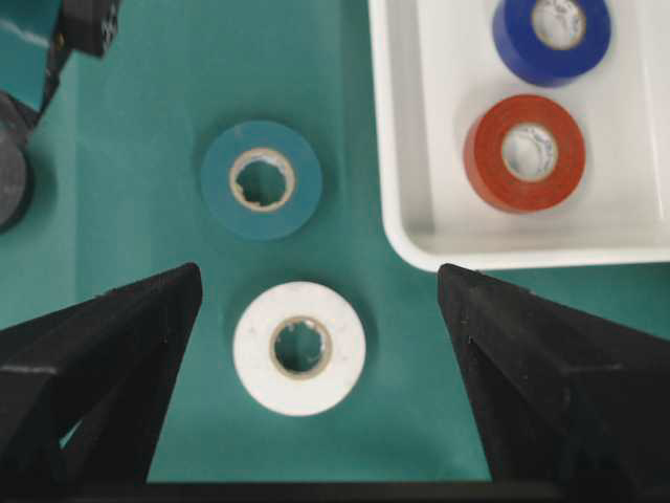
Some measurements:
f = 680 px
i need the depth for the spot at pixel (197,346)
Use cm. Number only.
38.9
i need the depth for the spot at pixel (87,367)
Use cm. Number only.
10.3
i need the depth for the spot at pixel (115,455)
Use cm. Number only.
11.9
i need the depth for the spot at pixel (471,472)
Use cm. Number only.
40.4
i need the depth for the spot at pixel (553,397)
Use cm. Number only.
9.8
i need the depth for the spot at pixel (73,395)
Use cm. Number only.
9.9
